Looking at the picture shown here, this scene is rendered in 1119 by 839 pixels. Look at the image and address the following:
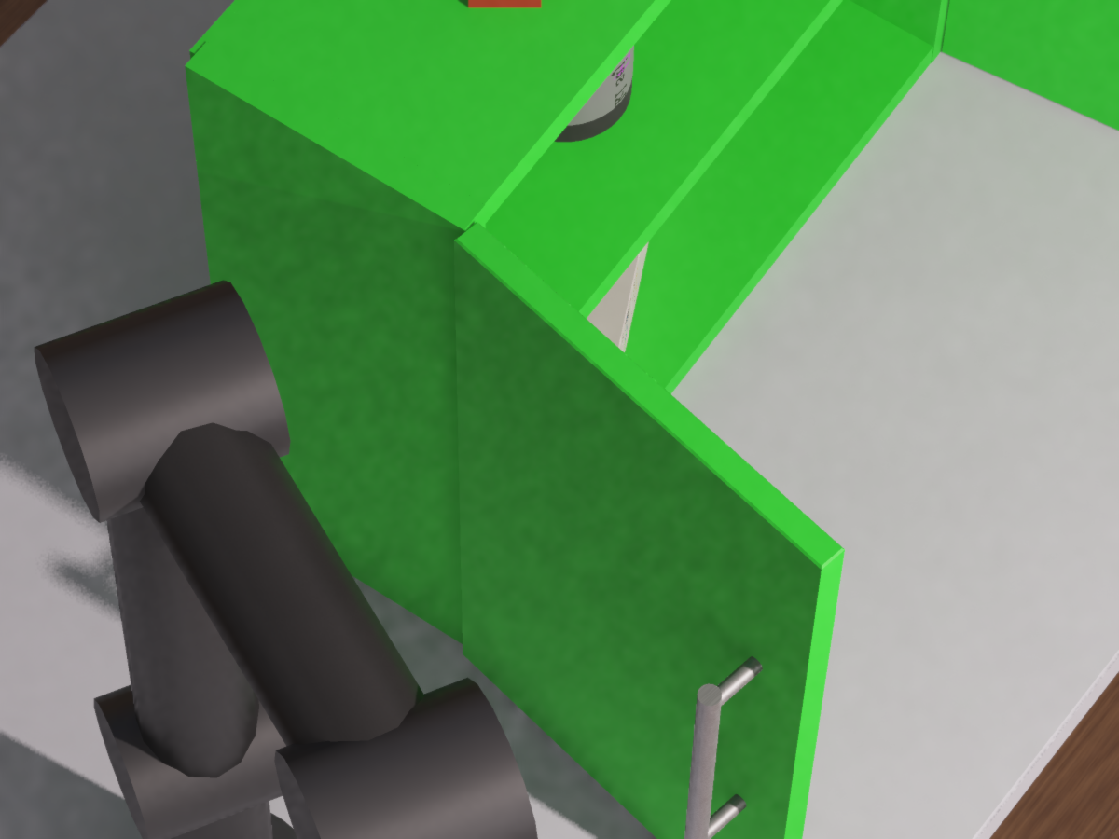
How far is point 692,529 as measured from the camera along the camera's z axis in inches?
71.23

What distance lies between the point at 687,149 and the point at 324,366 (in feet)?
0.71

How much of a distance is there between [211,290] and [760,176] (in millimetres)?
738

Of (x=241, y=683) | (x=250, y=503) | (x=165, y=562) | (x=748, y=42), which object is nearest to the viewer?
(x=250, y=503)

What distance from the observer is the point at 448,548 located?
81.84 inches

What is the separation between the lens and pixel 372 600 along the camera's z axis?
217.4 centimetres

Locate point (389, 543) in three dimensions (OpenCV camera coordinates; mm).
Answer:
(-87, 64, 2120)

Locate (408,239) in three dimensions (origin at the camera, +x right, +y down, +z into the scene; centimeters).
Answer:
(-6.7, -8.0, 184.9)

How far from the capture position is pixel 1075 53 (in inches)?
90.05

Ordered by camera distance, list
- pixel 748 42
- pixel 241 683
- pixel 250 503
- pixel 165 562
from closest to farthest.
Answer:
pixel 250 503 < pixel 165 562 < pixel 241 683 < pixel 748 42

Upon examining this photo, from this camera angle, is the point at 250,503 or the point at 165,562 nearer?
the point at 250,503

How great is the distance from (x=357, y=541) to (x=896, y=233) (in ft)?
1.20

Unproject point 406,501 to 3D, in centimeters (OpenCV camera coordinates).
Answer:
(-7.6, 4.1, 206.6)

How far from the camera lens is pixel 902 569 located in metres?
2.19

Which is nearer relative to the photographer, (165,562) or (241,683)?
(165,562)

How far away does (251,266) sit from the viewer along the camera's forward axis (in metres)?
1.97

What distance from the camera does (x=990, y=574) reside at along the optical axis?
7.169ft

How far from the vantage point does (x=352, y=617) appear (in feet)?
5.13

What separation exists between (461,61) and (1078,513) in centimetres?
51.7

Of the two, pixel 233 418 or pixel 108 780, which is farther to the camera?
pixel 108 780

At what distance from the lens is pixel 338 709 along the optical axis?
1.55 metres

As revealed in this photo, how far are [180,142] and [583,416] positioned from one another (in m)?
0.56

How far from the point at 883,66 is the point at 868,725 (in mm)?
403
